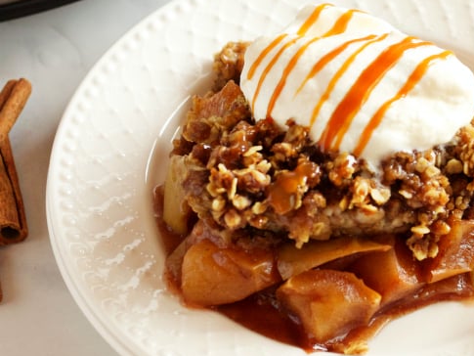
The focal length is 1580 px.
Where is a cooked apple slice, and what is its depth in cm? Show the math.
Location: (324, 252)
Opposite edges: (277, 262), (392, 239)
Apparent size = √((392 − 277)² + (262 − 239)²) = 117 px
Actual size ≈ 3.9 cm
Distance = focal length × actual size / apparent size = 1580 × 3.9 / 117 = 52.7 cm
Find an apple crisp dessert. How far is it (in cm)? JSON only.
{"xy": [342, 184], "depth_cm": 52.0}
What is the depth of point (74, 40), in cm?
64.9
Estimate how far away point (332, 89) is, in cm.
53.5
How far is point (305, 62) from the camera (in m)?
0.544
